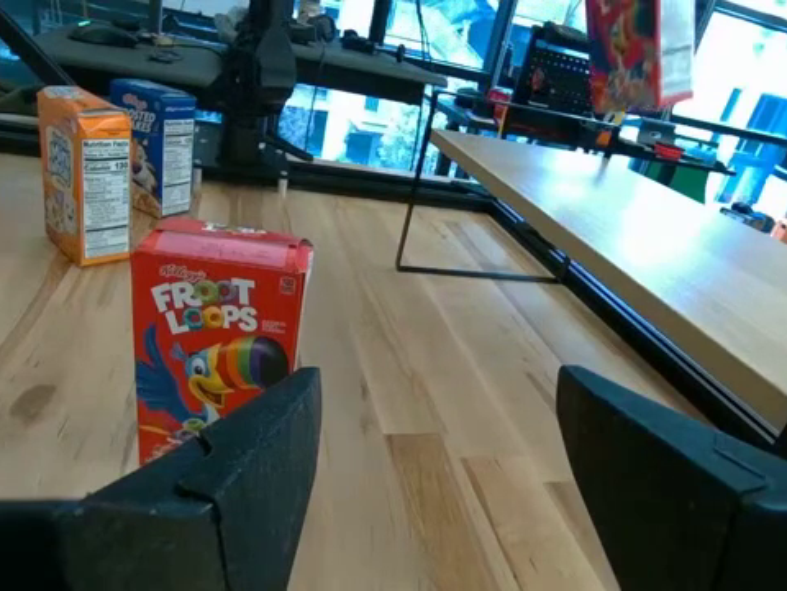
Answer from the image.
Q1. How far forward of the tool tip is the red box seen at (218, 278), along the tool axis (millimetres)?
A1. 119 millimetres

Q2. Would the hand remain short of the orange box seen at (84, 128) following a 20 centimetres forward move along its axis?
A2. yes

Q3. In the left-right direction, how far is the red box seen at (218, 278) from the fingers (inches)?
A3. 3.4 inches left

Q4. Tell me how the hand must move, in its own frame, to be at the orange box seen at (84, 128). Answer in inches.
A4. 9.3 inches left; 1.4 inches up; 12.0 inches forward

